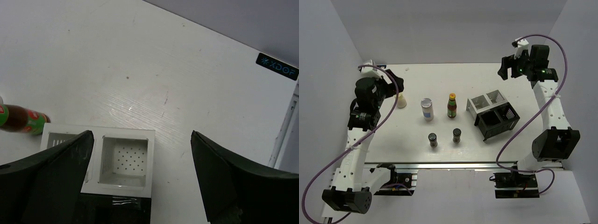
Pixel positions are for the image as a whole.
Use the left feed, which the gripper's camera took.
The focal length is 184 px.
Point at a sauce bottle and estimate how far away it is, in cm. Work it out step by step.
Location: (23, 120)
Edges: (21, 132), (25, 109)
Size in the image = √((25 − 21)² + (132 − 109)²) = 23 px
Real size ≈ 4.6 cm
Distance from the camera = focal length × real size / size in the image = 184 × 4.6 / 23 = 36.8 cm
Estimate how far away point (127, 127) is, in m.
0.434
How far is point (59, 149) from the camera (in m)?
0.100
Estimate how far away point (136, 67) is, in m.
0.461
